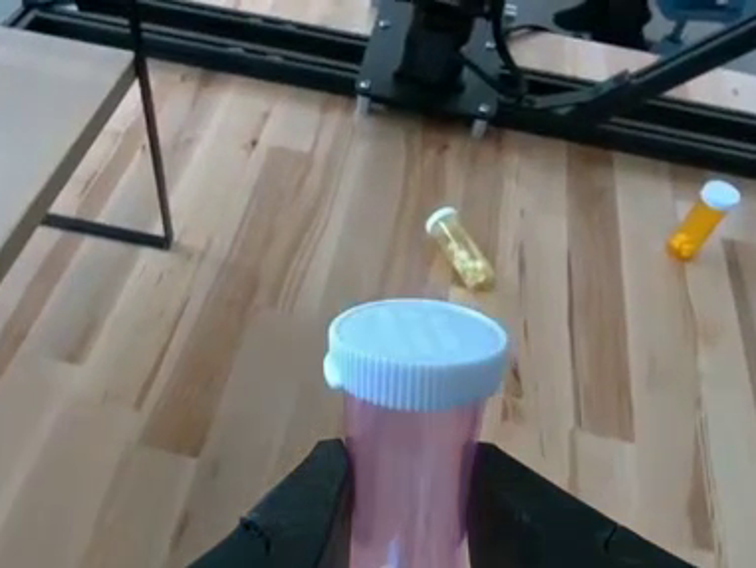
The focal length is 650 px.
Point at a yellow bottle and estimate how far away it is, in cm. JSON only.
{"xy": [719, 195], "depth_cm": 46.4}
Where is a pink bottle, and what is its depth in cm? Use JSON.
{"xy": [415, 360], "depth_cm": 9.0}
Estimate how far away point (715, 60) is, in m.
0.499
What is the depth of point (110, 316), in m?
0.427
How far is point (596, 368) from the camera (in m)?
0.442
